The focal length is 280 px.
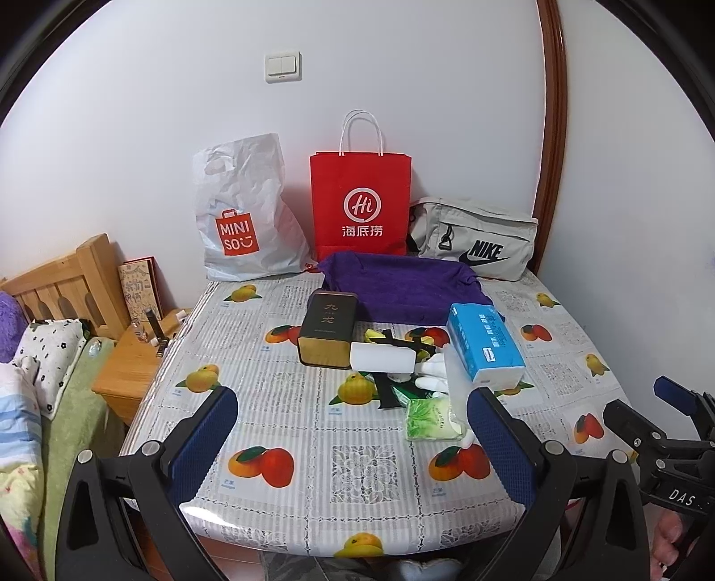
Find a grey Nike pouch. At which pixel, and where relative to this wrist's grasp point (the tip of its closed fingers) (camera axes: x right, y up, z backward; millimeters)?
(478, 242), offset (309, 204, -480)

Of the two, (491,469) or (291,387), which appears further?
(291,387)

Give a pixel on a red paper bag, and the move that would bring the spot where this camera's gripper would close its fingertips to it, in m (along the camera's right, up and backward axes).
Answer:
(362, 206), offset (0.022, 0.275, -0.471)

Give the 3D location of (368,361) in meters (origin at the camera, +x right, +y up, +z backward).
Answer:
(0.019, -0.064, -0.346)

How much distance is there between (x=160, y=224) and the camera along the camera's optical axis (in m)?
0.662

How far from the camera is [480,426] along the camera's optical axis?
0.319 feet

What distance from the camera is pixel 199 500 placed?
23.3 centimetres

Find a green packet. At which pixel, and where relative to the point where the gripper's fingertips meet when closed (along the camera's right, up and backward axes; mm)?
[431, 418], offset (99, -100, -186)

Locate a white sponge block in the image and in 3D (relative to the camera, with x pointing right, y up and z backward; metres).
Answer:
(382, 358), at (0.038, -0.061, -0.347)

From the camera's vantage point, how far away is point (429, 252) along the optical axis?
26.10 inches

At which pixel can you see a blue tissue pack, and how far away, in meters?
[485,342], 0.384 meters

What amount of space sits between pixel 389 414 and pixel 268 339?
0.247m

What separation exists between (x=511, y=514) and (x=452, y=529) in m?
0.080

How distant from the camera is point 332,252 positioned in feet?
2.200

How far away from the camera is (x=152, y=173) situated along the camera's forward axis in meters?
0.569

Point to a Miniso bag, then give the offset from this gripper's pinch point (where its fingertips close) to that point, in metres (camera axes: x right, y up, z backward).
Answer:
(241, 224), offset (-0.226, 0.211, -0.378)

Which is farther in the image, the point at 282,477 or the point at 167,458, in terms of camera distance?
the point at 282,477

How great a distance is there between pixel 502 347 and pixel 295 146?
64.8cm

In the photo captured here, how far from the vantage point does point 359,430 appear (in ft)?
1.092

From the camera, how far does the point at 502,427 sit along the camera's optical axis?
8.0 centimetres

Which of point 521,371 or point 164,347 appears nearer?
point 521,371

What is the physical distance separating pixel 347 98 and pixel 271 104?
0.191 m

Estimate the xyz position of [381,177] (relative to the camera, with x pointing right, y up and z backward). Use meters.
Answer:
(0.063, 0.300, -0.564)
